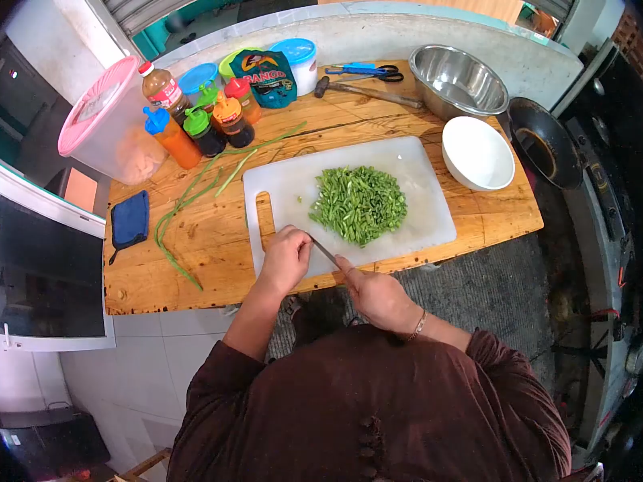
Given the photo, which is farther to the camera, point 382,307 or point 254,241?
point 254,241

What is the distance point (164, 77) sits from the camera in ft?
1.165

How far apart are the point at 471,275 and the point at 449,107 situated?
1.026 meters

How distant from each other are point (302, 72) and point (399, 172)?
0.325 metres

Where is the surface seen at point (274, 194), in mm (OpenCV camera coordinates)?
(-96, -94, 491)

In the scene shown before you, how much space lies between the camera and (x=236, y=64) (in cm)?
40.6

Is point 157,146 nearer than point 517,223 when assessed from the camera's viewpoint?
No

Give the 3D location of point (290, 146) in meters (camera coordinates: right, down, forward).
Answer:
(-0.070, -0.210, 0.521)

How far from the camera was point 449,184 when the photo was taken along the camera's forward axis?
0.479 metres

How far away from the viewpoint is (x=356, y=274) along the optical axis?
38.2 centimetres

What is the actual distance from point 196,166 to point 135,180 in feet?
0.695

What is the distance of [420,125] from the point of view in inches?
20.18

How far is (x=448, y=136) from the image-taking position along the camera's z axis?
390mm

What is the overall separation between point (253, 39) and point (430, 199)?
0.576 m

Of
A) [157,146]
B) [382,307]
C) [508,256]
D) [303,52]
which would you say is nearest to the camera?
[382,307]

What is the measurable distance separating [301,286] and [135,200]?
1.595 ft

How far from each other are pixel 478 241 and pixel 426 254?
0.129 meters

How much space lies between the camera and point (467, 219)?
45.3cm

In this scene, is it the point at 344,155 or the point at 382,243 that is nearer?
the point at 382,243

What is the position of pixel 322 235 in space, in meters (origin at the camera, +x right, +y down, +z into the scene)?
(0.002, -0.010, 0.461)

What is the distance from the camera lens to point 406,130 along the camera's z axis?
51.6cm

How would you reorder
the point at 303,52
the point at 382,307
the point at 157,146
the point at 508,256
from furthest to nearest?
the point at 508,256
the point at 157,146
the point at 303,52
the point at 382,307

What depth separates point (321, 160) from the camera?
498 millimetres
